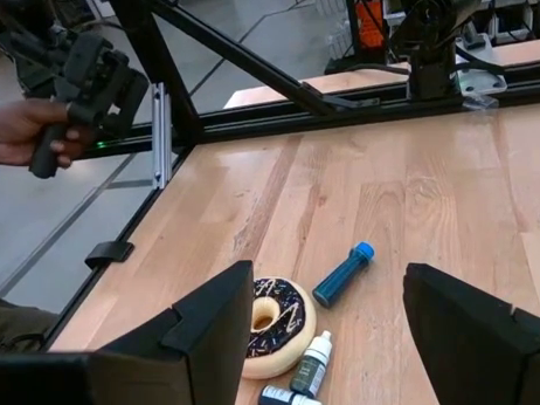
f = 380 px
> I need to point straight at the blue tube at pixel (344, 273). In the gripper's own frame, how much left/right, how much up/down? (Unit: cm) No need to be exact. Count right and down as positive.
3, 10
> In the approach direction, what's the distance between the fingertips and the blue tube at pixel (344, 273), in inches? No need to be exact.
7
